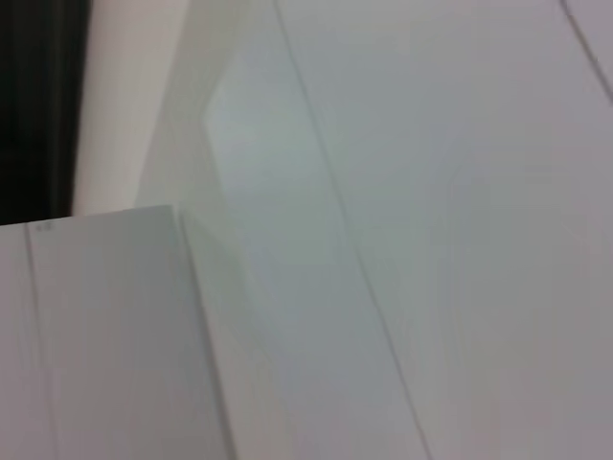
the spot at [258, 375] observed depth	109.2 centimetres
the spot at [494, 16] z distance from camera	50.4 centimetres
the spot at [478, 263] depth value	54.5 centimetres
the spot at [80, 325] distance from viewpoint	138.5 centimetres
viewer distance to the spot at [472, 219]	54.7 centimetres
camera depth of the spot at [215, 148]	113.5 centimetres
